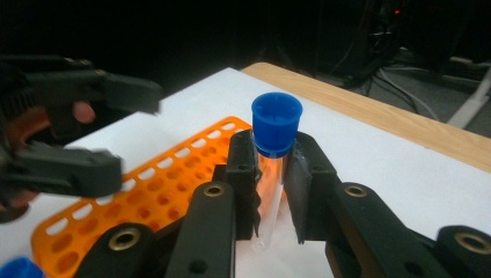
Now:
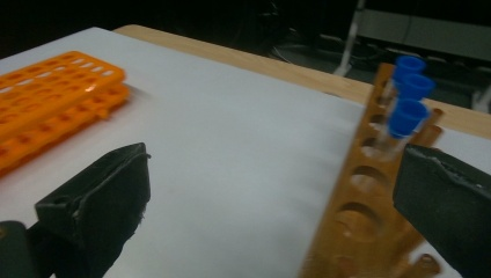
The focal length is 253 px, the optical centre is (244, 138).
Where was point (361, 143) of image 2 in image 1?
out of view
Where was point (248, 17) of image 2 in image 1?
[359, 39]
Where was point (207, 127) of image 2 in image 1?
hidden
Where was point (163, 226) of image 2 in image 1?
out of view
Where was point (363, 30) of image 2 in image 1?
out of view
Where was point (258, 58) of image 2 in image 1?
[434, 125]
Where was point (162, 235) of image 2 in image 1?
out of view
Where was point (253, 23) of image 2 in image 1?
[363, 45]
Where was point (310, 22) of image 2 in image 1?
[435, 43]
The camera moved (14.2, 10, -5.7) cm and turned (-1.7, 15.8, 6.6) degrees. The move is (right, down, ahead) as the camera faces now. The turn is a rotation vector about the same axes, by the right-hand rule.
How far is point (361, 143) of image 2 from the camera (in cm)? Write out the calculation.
In image 1: out of view, so can't triangulate
Depth ≈ 17.2 cm
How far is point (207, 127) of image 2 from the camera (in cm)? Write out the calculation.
In image 1: hidden, so can't triangulate
Depth ≈ 31.5 cm
